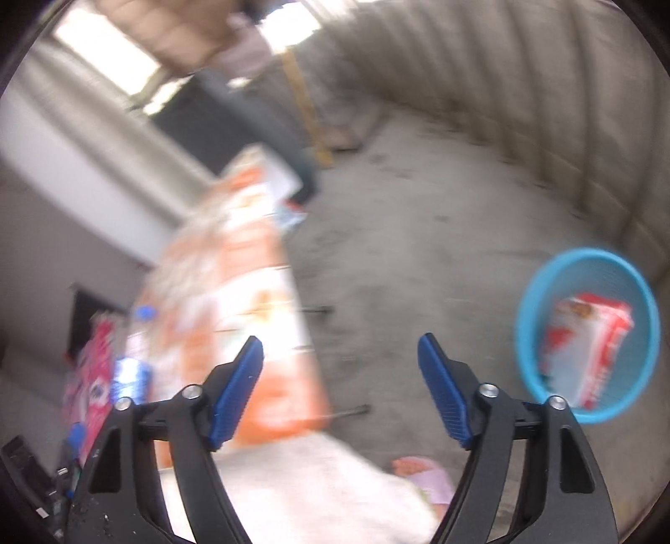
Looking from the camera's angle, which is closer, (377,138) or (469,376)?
(469,376)

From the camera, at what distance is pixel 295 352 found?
7.32 inches

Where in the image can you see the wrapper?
(586, 347)

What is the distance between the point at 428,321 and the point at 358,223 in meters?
0.430

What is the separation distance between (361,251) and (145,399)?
68.9cm

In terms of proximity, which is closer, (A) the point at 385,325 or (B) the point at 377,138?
(A) the point at 385,325

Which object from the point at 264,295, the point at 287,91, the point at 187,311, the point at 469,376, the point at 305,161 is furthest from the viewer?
the point at 287,91

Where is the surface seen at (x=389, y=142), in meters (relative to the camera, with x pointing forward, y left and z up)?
(0.985, -0.199, 0.565)

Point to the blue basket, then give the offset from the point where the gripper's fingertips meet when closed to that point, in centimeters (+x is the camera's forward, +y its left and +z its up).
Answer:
[532,301], offset (15.0, -25.5, -0.1)

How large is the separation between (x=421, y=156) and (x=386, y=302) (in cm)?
55.4

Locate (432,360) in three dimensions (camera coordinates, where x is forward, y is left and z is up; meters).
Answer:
(0.093, -0.035, -0.034)

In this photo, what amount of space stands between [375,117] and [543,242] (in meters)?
0.935

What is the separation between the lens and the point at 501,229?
1.809 ft

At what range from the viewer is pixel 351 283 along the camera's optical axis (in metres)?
0.764

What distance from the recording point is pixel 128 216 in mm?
790

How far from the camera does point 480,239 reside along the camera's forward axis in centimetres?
57.8

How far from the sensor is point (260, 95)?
1.143 meters

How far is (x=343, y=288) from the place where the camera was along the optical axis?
0.776 meters

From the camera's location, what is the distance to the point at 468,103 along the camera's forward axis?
60.3cm
